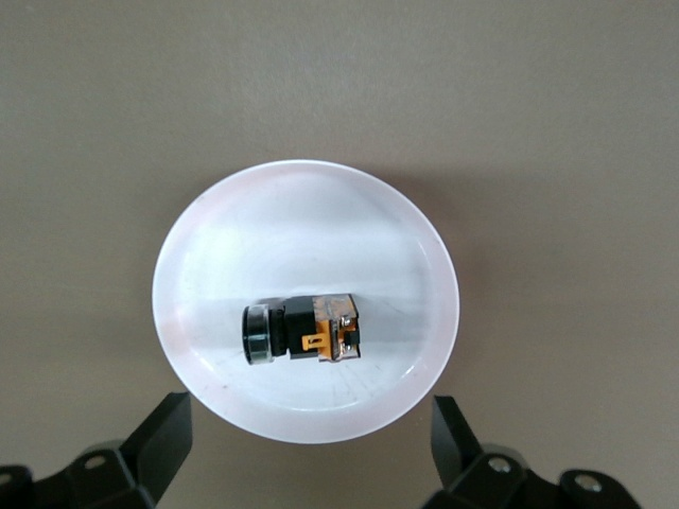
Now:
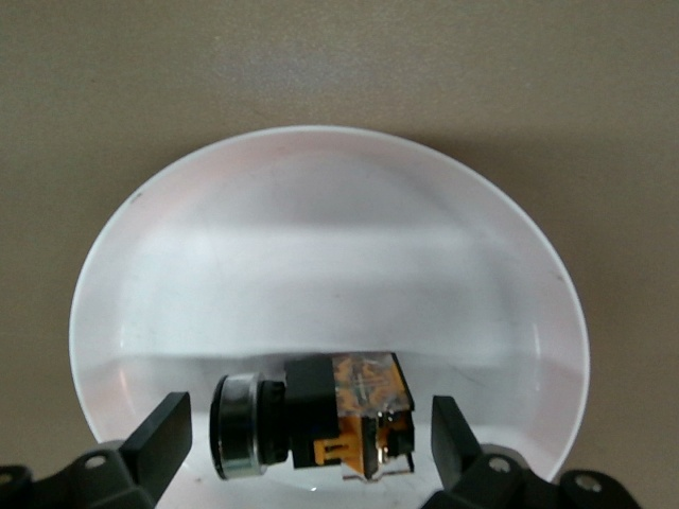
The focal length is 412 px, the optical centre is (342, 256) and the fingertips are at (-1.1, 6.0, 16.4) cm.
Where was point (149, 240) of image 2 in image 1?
[200, 227]
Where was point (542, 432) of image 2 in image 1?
[439, 339]
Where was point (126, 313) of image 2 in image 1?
[183, 272]
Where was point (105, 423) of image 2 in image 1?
[169, 340]
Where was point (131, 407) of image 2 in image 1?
[183, 332]
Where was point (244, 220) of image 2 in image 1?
[258, 214]
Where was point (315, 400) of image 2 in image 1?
[302, 314]
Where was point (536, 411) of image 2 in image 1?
[435, 328]
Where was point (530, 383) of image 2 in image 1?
[432, 313]
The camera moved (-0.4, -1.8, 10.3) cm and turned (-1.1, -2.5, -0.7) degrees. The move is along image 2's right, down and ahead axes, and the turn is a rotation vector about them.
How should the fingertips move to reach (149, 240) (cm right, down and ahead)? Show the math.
In image 1: (200, 227)
Lens distortion: small
With the camera's turn undone = (200, 227) rotated by (1.1, 2.5, 0.7) degrees = (220, 218)
Parallax in x = 220 - 149 = 71 px
Pixels from centre = 220 - 342 = -122 px
Depth = (focal length * move right - pixels from centre * move ahead) / parallax = (412 * (-0.4) - (-122) * 10.3) / 71 = (-164.8 - (-1256.6)) / 71 = 1091.8 / 71 = 15.4 cm
Right of the camera = (x - centre x) * depth / focal length = (149 - 342) * 15.4 / 412 = -7.2 cm
Down from the camera = (y - centre y) * depth / focal length = (240 - 256) * 15.4 / 412 = -0.6 cm
From the fingertips = (right, down, depth) - fingertips = (-7.2, -0.6, 15.4) - (-1.1, 6.0, 16.4) = (-6.1, -6.6, -1.0) cm
Between the fingers? no
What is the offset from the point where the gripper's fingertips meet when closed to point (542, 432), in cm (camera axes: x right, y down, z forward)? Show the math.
In image 1: (439, 339)
Lens distortion: small
With the camera's turn undone = (439, 339) rotated by (1.1, 2.5, 0.7) degrees = (457, 333)
Parallax in y = 333 - 432 = -99 px
Pixels from centre = 333 - 256 = 77 px
Depth = (focal length * move down - pixels from centre * move ahead) / parallax = (412 * (-1.8) - 77 * 10.3) / (-99) = (-741.6 - 793.1) / (-99) = -1534.7 / (-99) = 15.5 cm
Right of the camera = (x - centre x) * depth / focal length = (542 - 342) * 15.5 / 412 = 7.5 cm
Down from the camera = (y - centre y) * depth / focal length = (432 - 256) * 15.5 / 412 = 6.6 cm
From the fingertips = (right, down, depth) - fingertips = (7.5, 6.6, 15.5) - (-1.1, 6.0, 16.4) = (8.6, 0.6, -0.9) cm
Between the fingers? no
